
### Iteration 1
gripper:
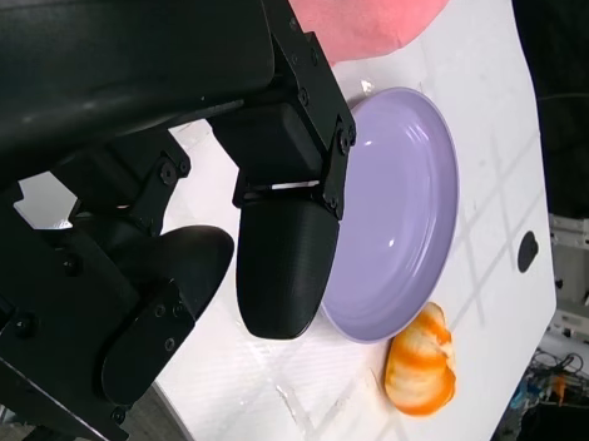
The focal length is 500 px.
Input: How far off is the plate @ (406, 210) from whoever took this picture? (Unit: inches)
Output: 17.6
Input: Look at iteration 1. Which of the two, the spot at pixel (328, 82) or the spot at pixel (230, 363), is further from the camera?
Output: spot at pixel (230, 363)
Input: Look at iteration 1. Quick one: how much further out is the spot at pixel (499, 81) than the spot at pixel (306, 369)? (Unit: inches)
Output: 6.2

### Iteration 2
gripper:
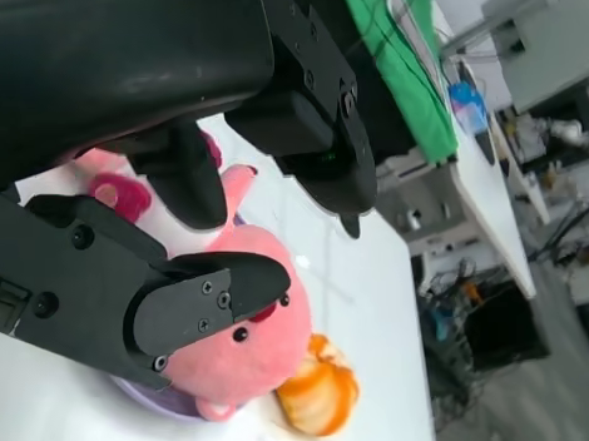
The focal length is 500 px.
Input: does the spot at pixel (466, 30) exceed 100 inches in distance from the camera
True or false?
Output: false
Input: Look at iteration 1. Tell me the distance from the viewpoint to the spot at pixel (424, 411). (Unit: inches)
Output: 17.8
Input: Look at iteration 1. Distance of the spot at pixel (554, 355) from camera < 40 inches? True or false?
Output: false
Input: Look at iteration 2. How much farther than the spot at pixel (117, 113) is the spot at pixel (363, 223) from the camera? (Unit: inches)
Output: 27.5
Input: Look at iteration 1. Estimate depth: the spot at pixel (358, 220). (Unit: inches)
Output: 15.7
